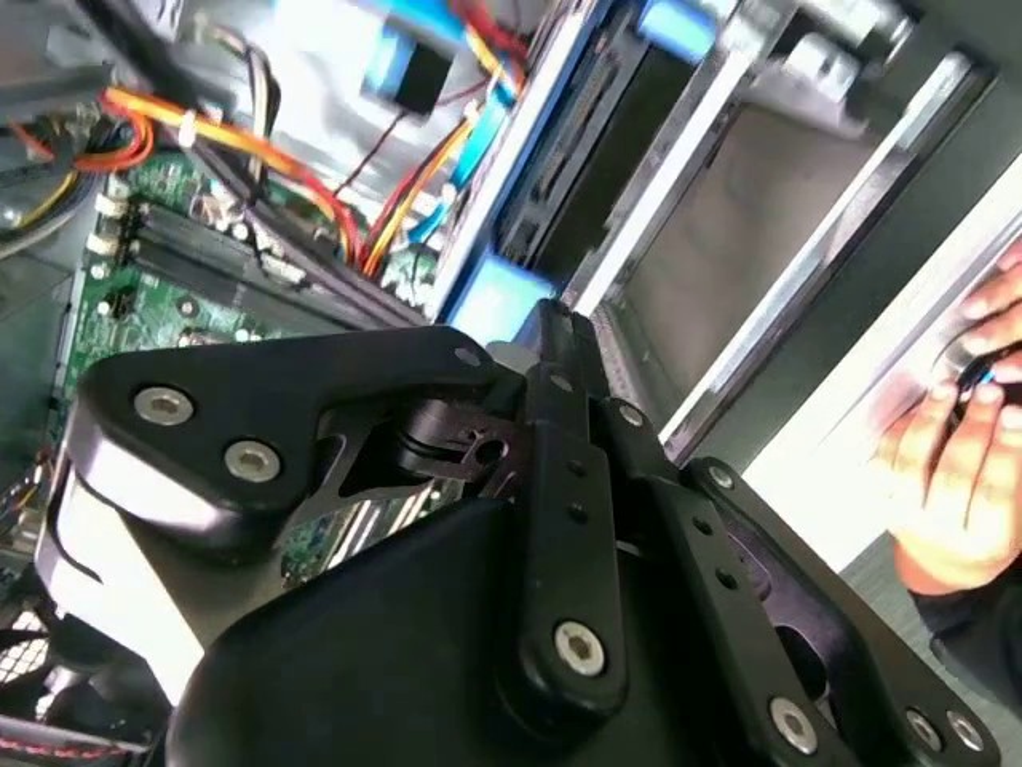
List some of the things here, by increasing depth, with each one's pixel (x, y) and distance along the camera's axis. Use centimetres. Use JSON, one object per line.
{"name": "orange cable", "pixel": [460, 135], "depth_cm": 23.6}
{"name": "orange cable", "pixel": [142, 144], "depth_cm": 25.7}
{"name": "green motherboard", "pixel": [123, 307], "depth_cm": 31.5}

